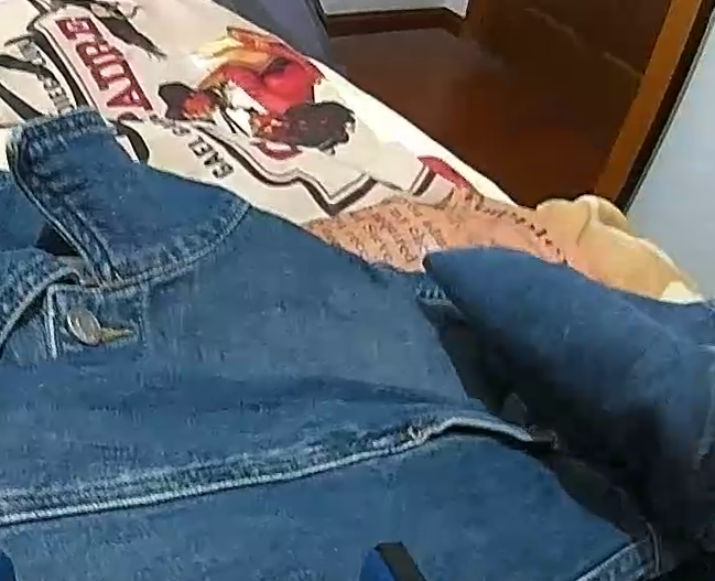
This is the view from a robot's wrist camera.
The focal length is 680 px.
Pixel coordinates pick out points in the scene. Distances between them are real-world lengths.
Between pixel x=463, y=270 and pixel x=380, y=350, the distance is 2.0in.
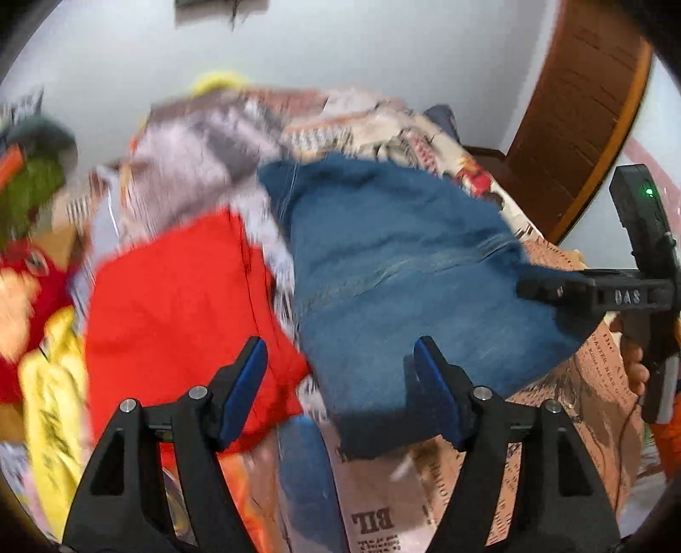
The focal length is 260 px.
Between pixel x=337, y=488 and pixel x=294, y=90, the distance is 27.8in.
